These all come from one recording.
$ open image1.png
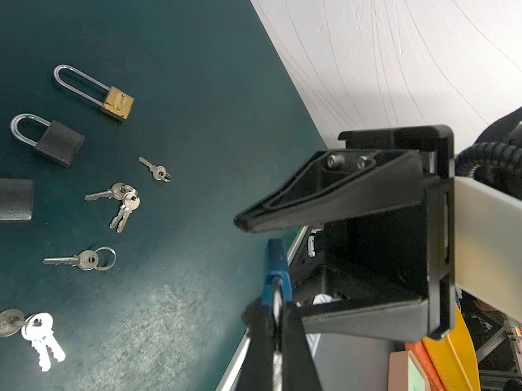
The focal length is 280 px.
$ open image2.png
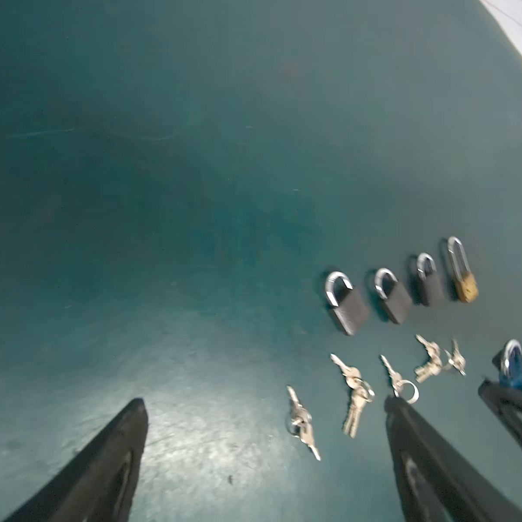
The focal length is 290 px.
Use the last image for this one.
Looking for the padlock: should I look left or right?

Right

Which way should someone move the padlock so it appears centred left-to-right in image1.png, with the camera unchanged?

Right

